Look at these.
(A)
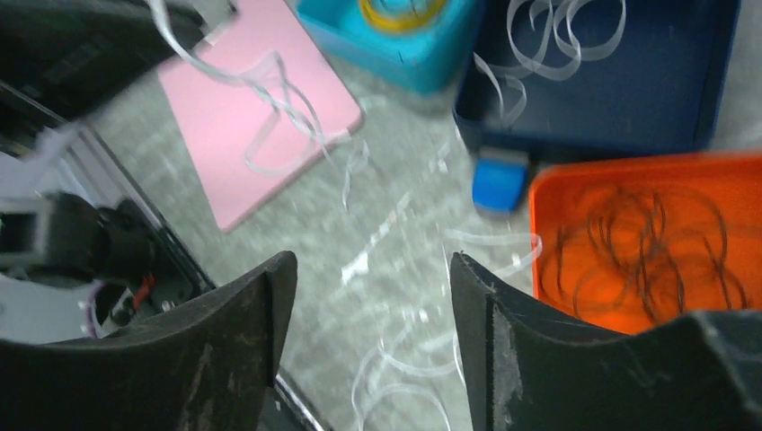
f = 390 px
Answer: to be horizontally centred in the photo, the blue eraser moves left.
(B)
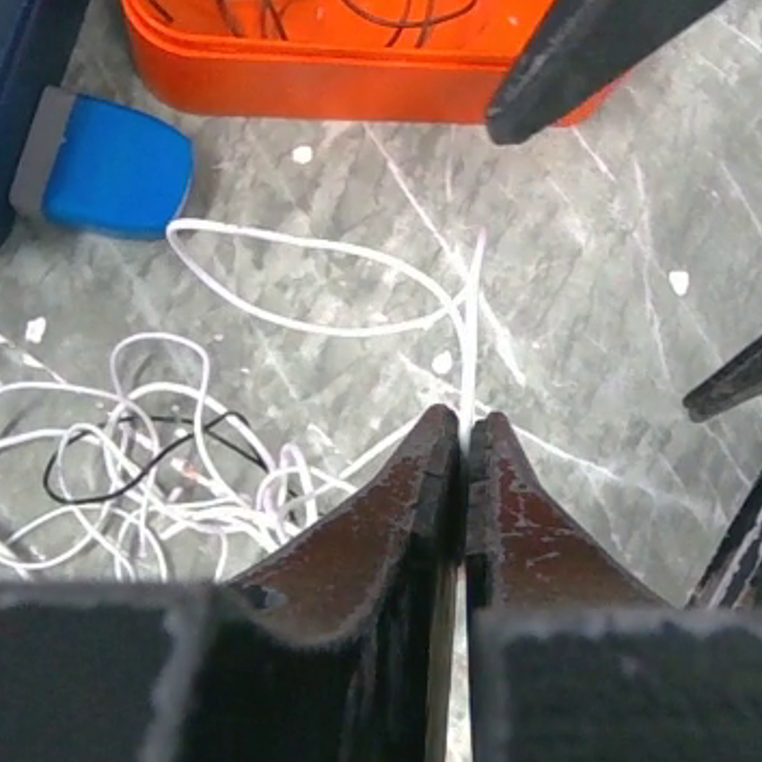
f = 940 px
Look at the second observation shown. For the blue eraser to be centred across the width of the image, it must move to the right.
